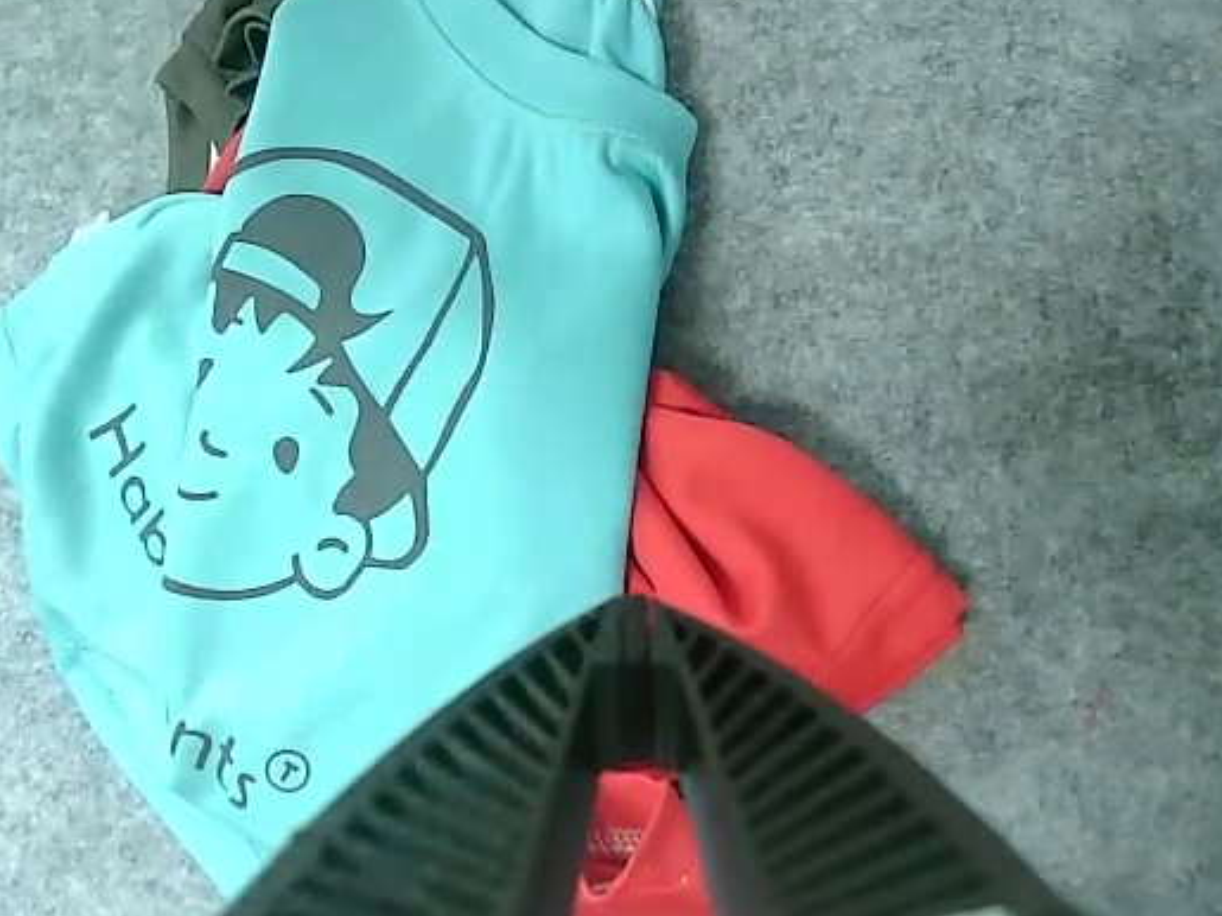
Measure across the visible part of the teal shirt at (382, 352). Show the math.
Actual size ≈ 27.2 cm
Opposite edges: (85, 716), (656, 20)
Size in pixels = √((656 - 85)² + (716 - 20)²) = 900 px
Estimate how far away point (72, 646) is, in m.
0.328
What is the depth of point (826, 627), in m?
0.265
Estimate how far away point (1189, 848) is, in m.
0.265
